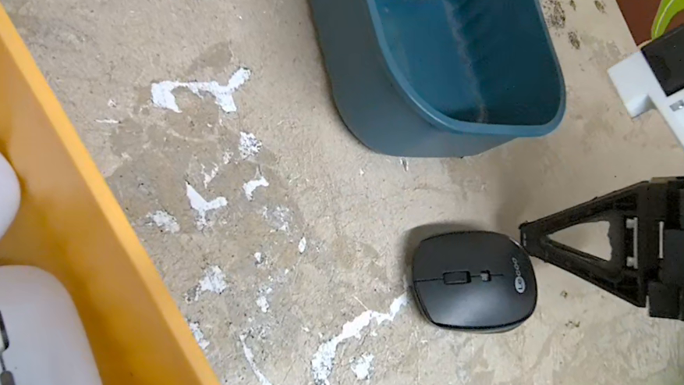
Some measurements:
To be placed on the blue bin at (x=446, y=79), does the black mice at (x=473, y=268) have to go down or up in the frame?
up
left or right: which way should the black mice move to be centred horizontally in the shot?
left
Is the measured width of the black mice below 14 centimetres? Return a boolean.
True
